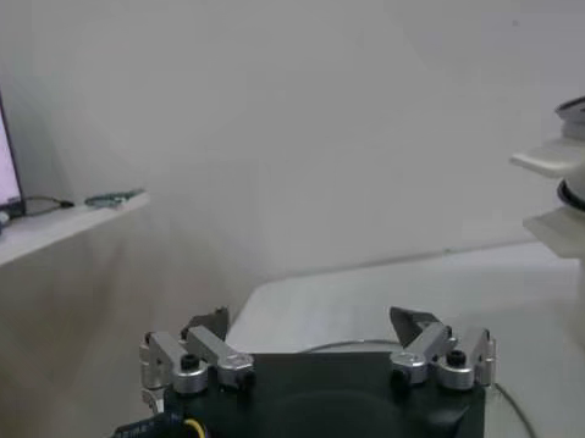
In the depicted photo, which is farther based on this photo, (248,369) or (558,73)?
(558,73)

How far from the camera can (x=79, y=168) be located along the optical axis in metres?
0.746

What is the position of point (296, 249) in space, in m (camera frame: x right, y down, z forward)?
(0.006, 0.053, 0.702)

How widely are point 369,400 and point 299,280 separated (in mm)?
547

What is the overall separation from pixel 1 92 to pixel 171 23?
369 mm

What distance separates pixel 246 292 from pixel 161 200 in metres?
0.227

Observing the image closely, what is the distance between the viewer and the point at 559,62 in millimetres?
562

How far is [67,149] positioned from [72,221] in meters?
0.346

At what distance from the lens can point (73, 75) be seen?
0.705 meters

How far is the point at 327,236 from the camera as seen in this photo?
2.251ft

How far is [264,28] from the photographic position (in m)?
0.624

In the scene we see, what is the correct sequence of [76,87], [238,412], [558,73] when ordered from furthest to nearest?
[76,87] > [558,73] > [238,412]

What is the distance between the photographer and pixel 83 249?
78.2cm

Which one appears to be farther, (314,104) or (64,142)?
(64,142)

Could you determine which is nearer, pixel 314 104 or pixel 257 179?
pixel 314 104

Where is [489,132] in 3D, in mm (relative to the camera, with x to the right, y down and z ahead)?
(295, -130, 602)

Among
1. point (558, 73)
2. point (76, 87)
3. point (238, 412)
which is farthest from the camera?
point (76, 87)

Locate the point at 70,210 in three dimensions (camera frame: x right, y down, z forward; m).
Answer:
(-0.340, -0.013, 0.607)

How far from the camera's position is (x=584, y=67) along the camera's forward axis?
1.829ft

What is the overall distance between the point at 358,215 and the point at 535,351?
0.342 meters

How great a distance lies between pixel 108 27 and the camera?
671 mm

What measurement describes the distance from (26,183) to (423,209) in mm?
746

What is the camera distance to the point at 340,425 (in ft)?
0.417
